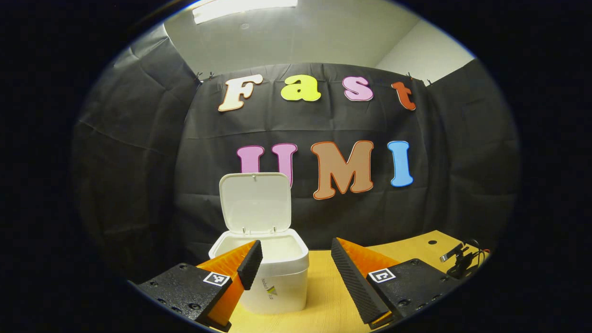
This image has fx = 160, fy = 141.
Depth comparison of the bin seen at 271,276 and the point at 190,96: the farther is the point at 190,96.
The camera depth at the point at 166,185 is 0.577m.
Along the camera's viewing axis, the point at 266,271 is 0.216m out.
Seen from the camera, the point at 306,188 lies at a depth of 0.714m.
